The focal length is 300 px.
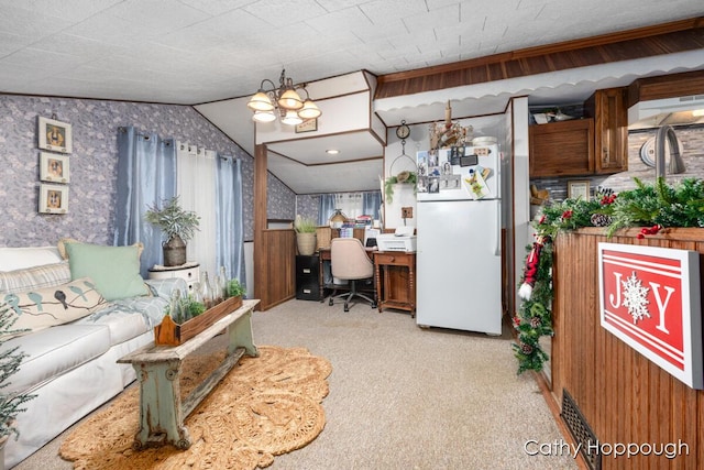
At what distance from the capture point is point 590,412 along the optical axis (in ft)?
4.01

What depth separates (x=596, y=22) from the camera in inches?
89.2

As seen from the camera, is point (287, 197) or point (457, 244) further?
point (287, 197)

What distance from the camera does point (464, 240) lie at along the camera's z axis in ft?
8.99

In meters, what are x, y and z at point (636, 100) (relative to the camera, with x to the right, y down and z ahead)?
(2.48, -1.17, 2.57)

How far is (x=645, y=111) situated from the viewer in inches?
99.4

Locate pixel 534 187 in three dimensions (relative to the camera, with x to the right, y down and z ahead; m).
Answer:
(1.90, -0.49, 3.09)

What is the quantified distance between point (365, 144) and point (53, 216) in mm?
3143

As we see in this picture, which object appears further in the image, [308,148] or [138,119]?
[308,148]

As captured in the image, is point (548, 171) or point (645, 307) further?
point (548, 171)

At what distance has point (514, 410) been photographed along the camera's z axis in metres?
1.65

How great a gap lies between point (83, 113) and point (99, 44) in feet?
3.50

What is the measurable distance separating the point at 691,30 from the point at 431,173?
2.20 metres

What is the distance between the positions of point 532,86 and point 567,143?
68 cm

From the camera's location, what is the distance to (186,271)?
3.10 meters

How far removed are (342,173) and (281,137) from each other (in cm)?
150

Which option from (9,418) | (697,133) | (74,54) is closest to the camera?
(9,418)

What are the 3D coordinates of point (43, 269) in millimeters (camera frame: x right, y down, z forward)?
(-2157, 238, 2062)

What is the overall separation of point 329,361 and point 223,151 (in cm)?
331

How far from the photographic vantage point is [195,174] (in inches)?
146

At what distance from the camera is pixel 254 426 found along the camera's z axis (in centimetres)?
151

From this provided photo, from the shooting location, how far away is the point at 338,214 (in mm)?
5316

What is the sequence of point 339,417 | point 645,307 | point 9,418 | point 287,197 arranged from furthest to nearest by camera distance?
1. point 287,197
2. point 339,417
3. point 9,418
4. point 645,307
